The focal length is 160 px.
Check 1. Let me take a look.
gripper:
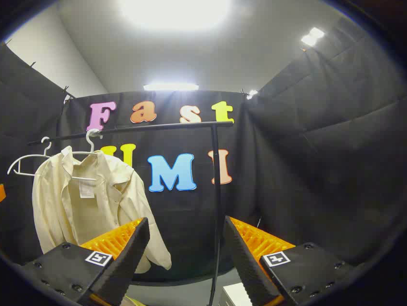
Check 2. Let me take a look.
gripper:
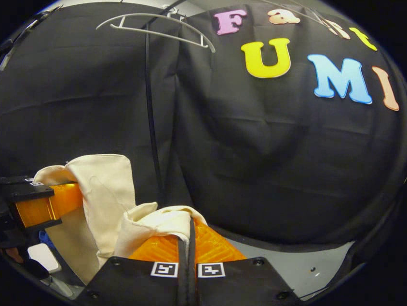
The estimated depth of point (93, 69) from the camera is 0.663 m.
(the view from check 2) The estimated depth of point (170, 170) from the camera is 1.162 m.
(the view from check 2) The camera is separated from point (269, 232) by 0.811 m.
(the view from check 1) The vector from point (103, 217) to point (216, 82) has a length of 3.208 m.
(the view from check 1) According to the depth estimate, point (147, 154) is 1.124 m from the camera.
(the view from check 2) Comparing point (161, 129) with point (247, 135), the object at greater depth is point (161, 129).
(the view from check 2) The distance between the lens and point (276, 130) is 0.754 m.
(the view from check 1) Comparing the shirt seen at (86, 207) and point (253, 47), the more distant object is point (253, 47).
